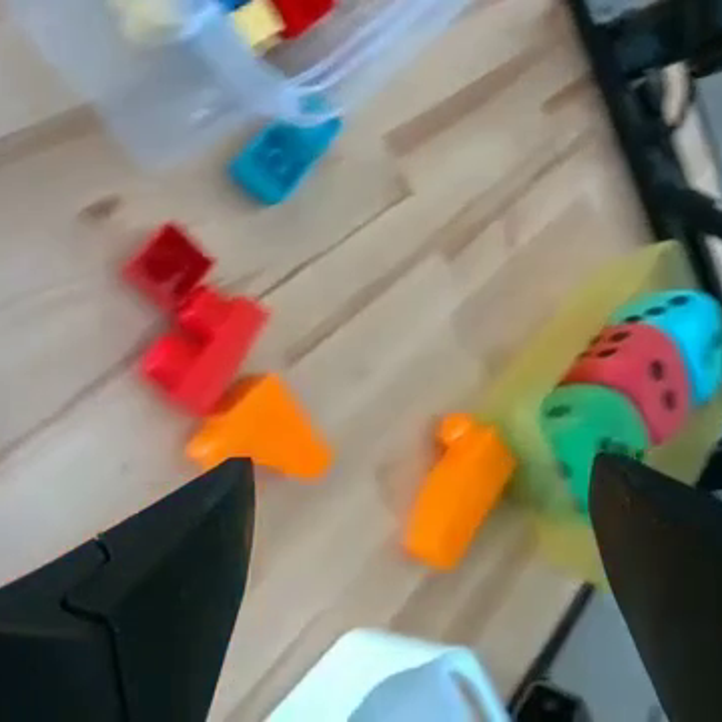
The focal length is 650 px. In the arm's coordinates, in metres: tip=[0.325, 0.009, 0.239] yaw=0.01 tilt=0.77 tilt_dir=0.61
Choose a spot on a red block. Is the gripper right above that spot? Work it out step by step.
Red block: at (191, 362)
Spot straight below the gripper: (58, 434)
Gap right in the picture: about 0.055 m
Gap up in the picture: about 0.034 m
Picture right, in the arm's axes = (cos(yaw), sin(yaw)) = (cos(0.01), sin(0.01)) = (1.000, 0.010)
Picture up, in the arm's axes = (-sin(yaw), cos(yaw)) = (-0.010, 1.000)
Move = gap right * picture right + gap up * picture up = 0.055 * (1.000, 0.010) + 0.034 * (-0.010, 1.000) = (0.055, 0.035) m
New position = tip + move = (0.325, 0.009) + (0.055, 0.035) = (0.380, 0.044) m
Distance to move = sqrt(0.055^2 + 0.035^2) = 0.065 m
Lined up (within 0.02 m)? 0.065 >= 0.02, so no
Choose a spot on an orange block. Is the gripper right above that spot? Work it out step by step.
Orange block: at (468, 478)
Spot straight below the gripper: (58, 434)
Gap right in the picture: about 0.248 m
Gap up in the picture: about -0.036 m
Picture right, in the arm's axes = (cos(yaw), sin(yaw)) = (cos(0.01), sin(0.01)) = (1.000, 0.010)
Picture up, in the arm's axes = (-sin(yaw), cos(yaw)) = (-0.010, 1.000)
Move = gap right * picture right + gap up * picture up = 0.248 * (1.000, 0.010) + (-0.036) * (-0.010, 1.000) = (0.248, -0.034) m
New position = tip + move = (0.325, 0.009) + (0.248, -0.034) = (0.573, -0.025) m
Distance to move = sqrt(0.248^2 + (-0.034)^2) = 0.250 m
Lined up (within 0.02 m)? 0.250 >= 0.02, so no
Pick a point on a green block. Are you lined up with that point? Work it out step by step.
Green block: at (592, 424)
Spot straight below the gripper: (58, 434)
Gap right in the picture: about 0.325 m
Gap up in the picture: about -0.001 m
Picture right, in the arm's axes = (cos(yaw), sin(yaw)) = (cos(0.01), sin(0.01)) = (1.000, 0.010)
Picture up, in the arm's axes = (-sin(yaw), cos(yaw)) = (-0.010, 1.000)
Move = gap right * picture right + gap up * picture up = 0.325 * (1.000, 0.010) + (-0.001) * (-0.010, 1.000) = (0.325, 0.002) m
New position = tip + move = (0.325, 0.009) + (0.325, 0.002) = (0.650, 0.011) m
Distance to move = sqrt(0.325^2 + 0.002^2) = 0.325 m
Lined up (within 0.02 m)? 0.325 >= 0.02, so no
